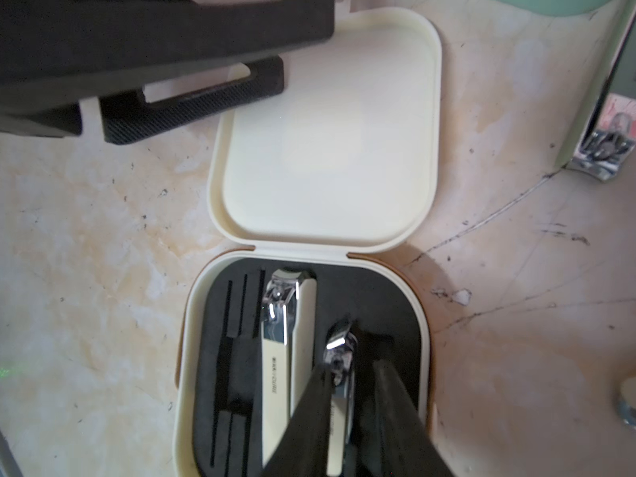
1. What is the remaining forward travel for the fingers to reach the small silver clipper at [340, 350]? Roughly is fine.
0.01 metres
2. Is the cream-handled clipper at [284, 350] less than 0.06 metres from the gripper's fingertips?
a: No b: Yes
b: Yes
